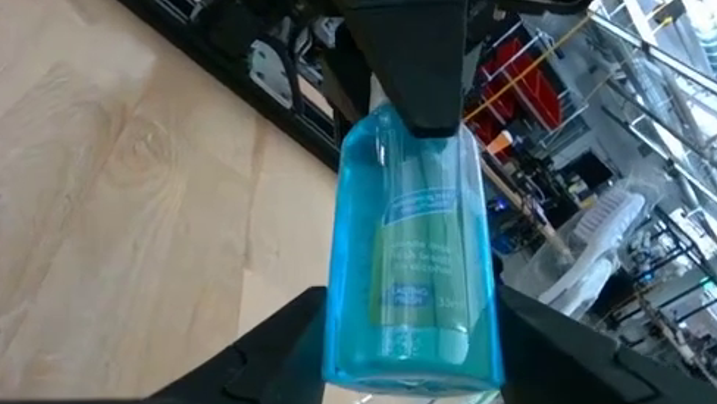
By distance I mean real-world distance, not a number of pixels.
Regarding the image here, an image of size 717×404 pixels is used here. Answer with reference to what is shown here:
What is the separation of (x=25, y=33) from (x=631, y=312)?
222.49 inches

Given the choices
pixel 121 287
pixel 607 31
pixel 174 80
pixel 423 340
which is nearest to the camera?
pixel 423 340

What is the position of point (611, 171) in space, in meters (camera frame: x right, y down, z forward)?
(2.525, -0.305, 4.709)

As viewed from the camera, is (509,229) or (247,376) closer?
(247,376)

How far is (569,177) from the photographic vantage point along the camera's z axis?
15.460 feet

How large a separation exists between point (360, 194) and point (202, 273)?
17.9 cm

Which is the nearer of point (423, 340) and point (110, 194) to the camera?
point (423, 340)

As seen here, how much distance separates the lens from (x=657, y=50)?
4.484 metres

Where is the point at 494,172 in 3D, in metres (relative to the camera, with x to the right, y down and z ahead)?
(0.703, -0.150, 2.460)

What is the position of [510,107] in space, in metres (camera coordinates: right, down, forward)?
(1.472, -0.906, 4.622)

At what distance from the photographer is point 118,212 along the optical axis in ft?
0.781

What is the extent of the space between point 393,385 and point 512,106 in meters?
4.868

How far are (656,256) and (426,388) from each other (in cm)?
558.8

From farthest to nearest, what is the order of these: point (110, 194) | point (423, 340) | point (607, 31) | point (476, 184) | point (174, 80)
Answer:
point (607, 31), point (174, 80), point (110, 194), point (476, 184), point (423, 340)

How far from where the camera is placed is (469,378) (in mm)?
84

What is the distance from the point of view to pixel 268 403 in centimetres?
5.9

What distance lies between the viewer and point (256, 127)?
0.428 m

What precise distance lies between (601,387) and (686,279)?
5.702 metres

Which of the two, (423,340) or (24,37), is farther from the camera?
(24,37)

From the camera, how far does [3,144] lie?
212 mm

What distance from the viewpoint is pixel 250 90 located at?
438 mm

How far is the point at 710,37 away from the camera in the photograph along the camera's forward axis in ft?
13.415

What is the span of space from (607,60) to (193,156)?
5286mm
